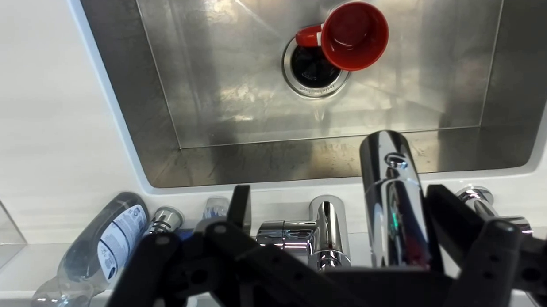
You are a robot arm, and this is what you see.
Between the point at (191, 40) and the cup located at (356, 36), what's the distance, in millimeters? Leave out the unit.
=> 275
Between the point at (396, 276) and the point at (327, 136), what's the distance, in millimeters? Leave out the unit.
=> 539
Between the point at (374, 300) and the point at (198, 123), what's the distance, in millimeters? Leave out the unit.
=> 579
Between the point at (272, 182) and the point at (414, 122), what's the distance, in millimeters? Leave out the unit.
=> 300
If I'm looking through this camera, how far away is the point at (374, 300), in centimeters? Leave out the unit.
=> 8.4
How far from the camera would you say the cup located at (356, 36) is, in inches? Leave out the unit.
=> 20.0
